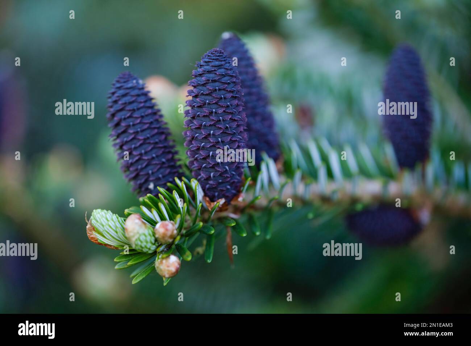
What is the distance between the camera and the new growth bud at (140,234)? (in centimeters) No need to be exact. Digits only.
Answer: 22
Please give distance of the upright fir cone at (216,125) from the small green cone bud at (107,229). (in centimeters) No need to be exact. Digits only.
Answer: 5
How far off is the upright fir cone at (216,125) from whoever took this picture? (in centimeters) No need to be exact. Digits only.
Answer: 23
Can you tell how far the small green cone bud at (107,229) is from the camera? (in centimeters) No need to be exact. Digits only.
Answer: 22
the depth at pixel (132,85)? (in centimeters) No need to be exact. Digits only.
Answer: 24
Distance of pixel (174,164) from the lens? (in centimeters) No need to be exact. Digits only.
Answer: 25
